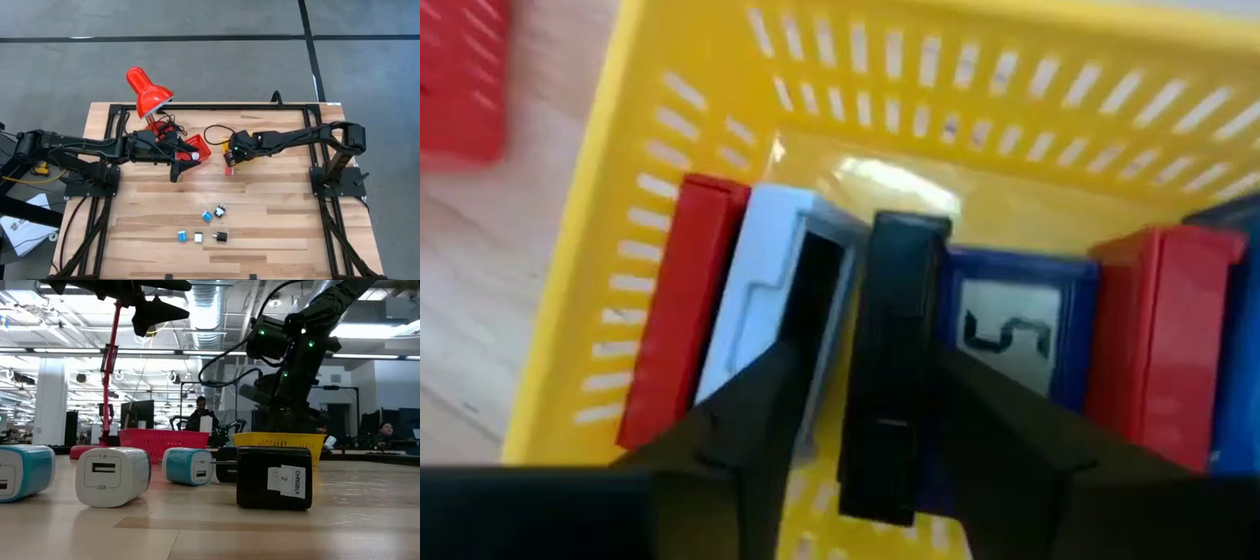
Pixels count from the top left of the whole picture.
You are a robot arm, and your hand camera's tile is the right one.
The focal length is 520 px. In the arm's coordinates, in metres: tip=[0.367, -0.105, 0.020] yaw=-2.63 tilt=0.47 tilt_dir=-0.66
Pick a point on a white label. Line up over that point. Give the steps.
White label: pixel (1016, 335)
Where the gripper would land: (864, 362)
Offset right in the picture ≈ 0.030 m
Offset up in the picture ≈ 0.006 m
Picture right, in the arm's axes = (cos(yaw), sin(yaw)) = (cos(-2.63), sin(-2.63)) = (-0.872, -0.490)
Picture up, in the arm's axes = (-sin(yaw), cos(yaw)) = (0.490, -0.872)
Move = offset right · picture right + offset up · picture up = 0.030 · (-0.872, -0.490) + 0.006 · (0.490, -0.872) = (-0.023, -0.020) m
New position = tip + move = (0.367, -0.105) + (-0.023, -0.020) = (0.344, -0.125) m
Length of the move = √((-0.023)² + (-0.020)²) = 0.030 m
Lined up before the move (within 0.02 m)? 0.030 ≥ 0.02, so no
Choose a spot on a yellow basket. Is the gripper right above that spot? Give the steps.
Yellow basket: pixel (686, 79)
Where the gripper would land: (864, 362)
Offset right in the picture ≈ -0.037 m
Offset up in the picture ≈ 0.060 m
Picture right, in the arm's axes = (cos(yaw), sin(yaw)) = (cos(-2.63), sin(-2.63)) = (-0.872, -0.490)
Picture up, in the arm's axes = (-sin(yaw), cos(yaw)) = (0.490, -0.872)
Move = offset right · picture right + offset up · picture up = -0.037 · (-0.872, -0.490) + 0.060 · (0.490, -0.872) = (0.062, -0.034) m
New position = tip + move = (0.367, -0.105) + (0.062, -0.034) = (0.429, -0.139) m
Length of the move = √(0.062² + (-0.034)²) = 0.071 m
Lined up (within 0.02 m)? 0.071 ≥ 0.02, so no
